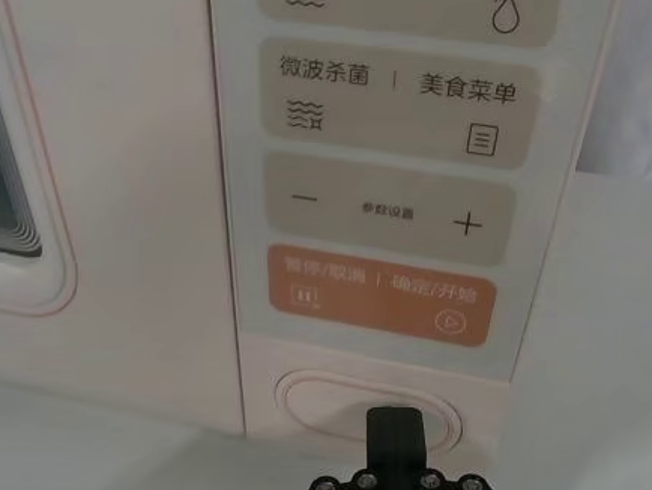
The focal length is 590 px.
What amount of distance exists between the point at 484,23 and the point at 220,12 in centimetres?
5.4

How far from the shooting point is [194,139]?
0.470 feet

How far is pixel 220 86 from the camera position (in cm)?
13.3

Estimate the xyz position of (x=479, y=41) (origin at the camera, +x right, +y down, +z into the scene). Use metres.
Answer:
(0.030, -0.040, 0.112)

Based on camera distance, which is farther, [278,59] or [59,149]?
[59,149]

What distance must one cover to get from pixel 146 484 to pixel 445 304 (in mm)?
127

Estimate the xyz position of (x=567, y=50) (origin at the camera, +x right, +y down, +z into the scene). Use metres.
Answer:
(0.047, -0.038, 0.110)

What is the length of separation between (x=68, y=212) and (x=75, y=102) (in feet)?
0.118

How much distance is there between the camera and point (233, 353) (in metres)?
0.185

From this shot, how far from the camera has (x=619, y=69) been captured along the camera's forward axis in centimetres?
42.9

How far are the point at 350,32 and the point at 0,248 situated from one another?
138mm

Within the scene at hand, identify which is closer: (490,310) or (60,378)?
(490,310)

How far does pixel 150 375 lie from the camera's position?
203 millimetres

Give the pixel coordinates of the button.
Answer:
(362, 405)

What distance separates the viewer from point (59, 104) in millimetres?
149

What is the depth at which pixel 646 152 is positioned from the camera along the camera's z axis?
1.502 feet

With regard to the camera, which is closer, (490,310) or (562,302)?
(490,310)

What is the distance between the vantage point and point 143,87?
139 mm
